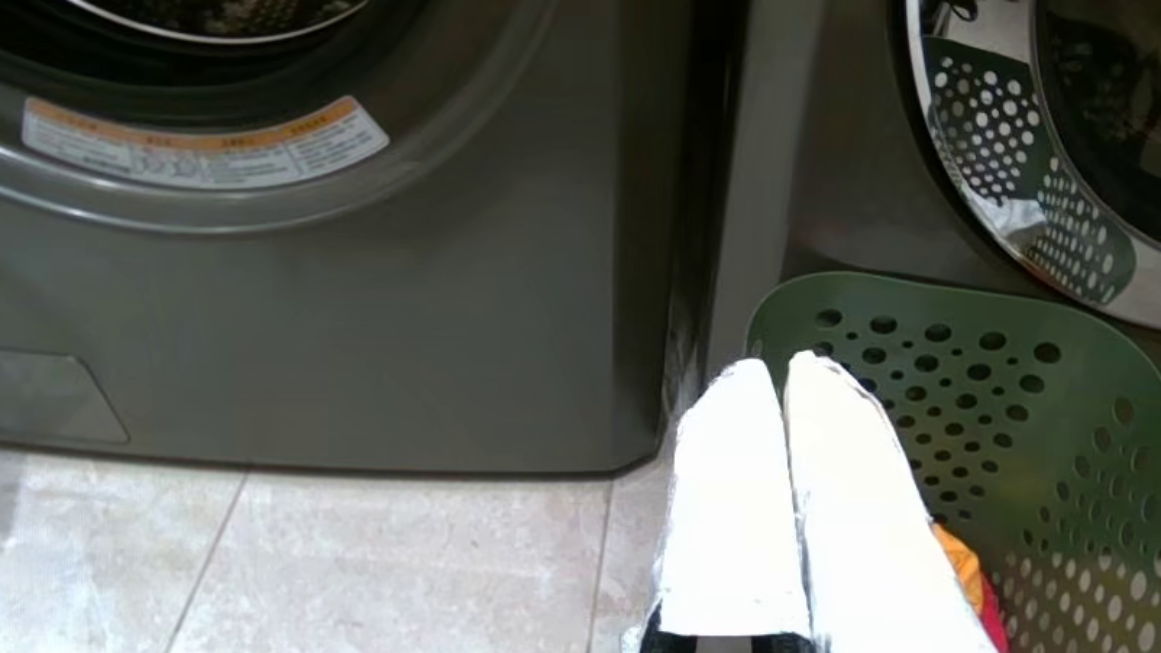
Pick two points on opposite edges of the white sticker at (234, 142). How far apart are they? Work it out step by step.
Actual span: about 24.7 cm
Opposite edges: (25, 144), (387, 142)
Span in the image = sqrt((387 - 25)^2 + (144 - 142)^2) = 362 px
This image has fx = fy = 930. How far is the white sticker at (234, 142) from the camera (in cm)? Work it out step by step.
Distance from the camera = focal length * actual span / span in the image = 930 * 24.7 / 362 = 63.5 cm
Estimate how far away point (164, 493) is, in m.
0.840
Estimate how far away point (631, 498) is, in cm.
88.5
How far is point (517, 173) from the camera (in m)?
0.623
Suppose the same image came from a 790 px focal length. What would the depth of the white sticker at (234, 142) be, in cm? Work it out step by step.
Distance from the camera = focal length * actual span / span in the image = 790 * 24.7 / 362 = 53.9 cm
